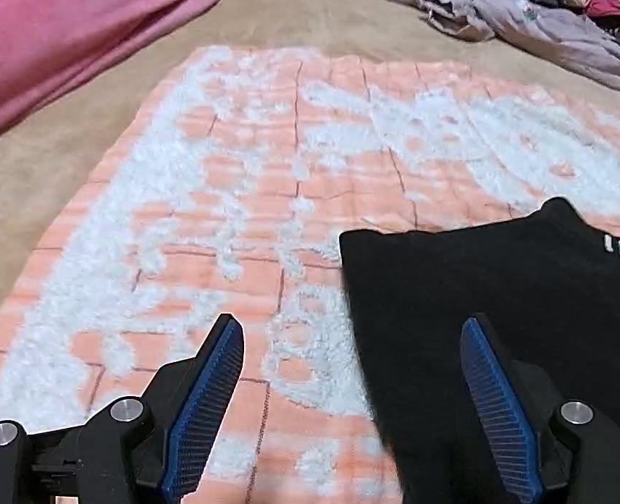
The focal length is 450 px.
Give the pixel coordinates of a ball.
I can't find the ball in this picture.
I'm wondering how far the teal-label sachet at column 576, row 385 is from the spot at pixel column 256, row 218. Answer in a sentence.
No teal-label sachet in view, so I can't say.
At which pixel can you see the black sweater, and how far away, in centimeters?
column 531, row 305, 21.4 centimetres
